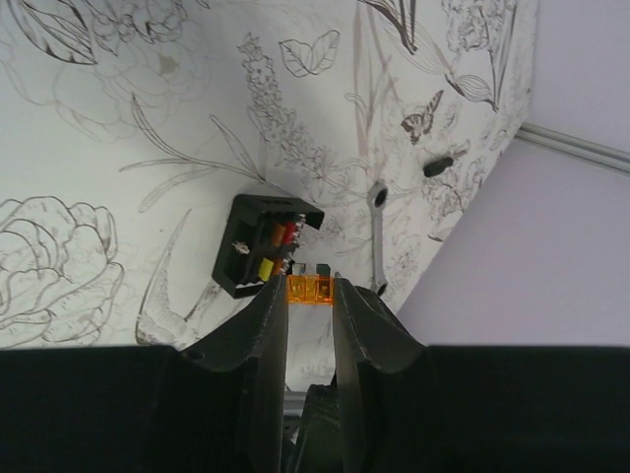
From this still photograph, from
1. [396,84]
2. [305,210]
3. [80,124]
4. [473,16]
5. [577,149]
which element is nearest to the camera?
[80,124]

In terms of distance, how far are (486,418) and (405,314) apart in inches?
32.31

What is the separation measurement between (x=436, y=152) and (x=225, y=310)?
38.1 cm

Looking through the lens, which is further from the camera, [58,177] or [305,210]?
[305,210]

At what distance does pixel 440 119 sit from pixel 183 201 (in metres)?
0.388

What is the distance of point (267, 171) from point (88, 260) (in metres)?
0.155

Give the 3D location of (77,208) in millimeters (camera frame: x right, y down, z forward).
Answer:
(-146, -18, 234)

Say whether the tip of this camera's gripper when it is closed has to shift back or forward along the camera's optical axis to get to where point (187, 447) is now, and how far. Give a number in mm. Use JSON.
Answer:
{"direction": "back", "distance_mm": 104}

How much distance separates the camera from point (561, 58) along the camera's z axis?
2.204 ft

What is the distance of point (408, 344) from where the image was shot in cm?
8.1

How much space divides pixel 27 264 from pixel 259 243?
163mm

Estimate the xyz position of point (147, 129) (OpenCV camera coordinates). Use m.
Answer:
(-0.107, -0.069, 0.243)

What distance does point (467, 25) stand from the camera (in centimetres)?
46.6

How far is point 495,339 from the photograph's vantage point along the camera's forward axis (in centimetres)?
76.8

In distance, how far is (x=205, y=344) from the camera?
82 mm

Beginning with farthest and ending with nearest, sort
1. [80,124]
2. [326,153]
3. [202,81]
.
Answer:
[326,153] > [202,81] > [80,124]

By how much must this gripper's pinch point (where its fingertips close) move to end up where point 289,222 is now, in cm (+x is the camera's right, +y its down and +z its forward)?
(-1.7, -3.2, 19.6)

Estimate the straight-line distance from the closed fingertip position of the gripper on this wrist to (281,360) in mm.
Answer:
39

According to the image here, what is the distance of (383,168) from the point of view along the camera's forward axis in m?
0.477

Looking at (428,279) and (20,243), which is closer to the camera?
(20,243)

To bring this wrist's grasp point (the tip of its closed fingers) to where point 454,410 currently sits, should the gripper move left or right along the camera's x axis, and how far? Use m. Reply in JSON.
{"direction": "right", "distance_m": 0.018}

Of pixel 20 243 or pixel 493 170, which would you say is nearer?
pixel 20 243

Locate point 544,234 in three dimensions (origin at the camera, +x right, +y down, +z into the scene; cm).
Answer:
(47.2, -0.8, 78.7)

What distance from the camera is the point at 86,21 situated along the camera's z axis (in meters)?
0.195

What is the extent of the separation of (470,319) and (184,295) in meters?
0.637

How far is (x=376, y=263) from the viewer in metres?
0.584

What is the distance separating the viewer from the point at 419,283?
2.712 ft
